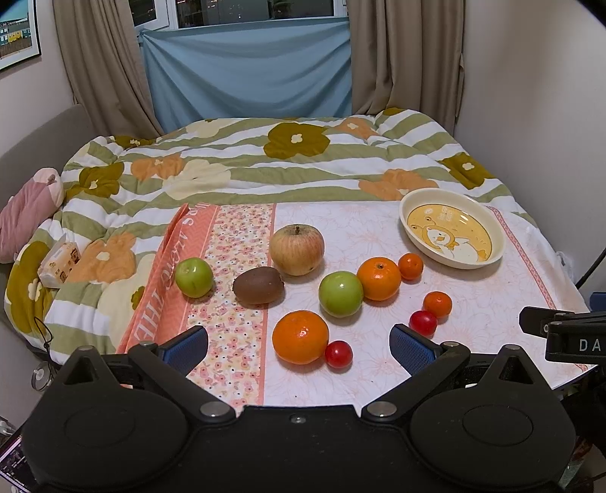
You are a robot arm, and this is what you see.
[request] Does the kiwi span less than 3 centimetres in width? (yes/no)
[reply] No.
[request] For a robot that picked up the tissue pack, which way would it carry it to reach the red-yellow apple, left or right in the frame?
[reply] Right.
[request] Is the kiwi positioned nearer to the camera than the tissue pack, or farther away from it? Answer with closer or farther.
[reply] Closer.
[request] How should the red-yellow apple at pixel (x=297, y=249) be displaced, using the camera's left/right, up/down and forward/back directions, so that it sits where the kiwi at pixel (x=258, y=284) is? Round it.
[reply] 5 centimetres left, 4 centimetres down, 1 centimetre back.
